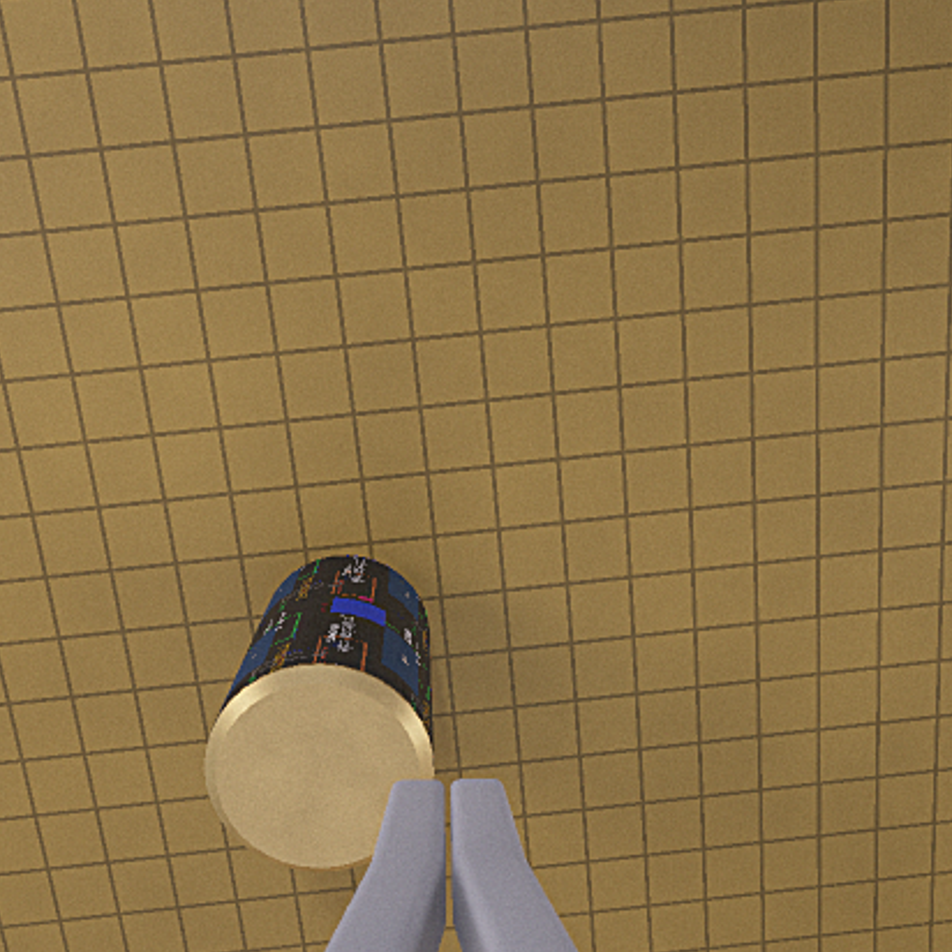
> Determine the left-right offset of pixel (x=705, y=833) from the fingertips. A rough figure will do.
Right by 0.11 m
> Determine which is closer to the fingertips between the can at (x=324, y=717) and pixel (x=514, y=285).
The can at (x=324, y=717)
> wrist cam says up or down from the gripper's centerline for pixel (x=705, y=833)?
Down
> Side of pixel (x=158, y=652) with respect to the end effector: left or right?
Left
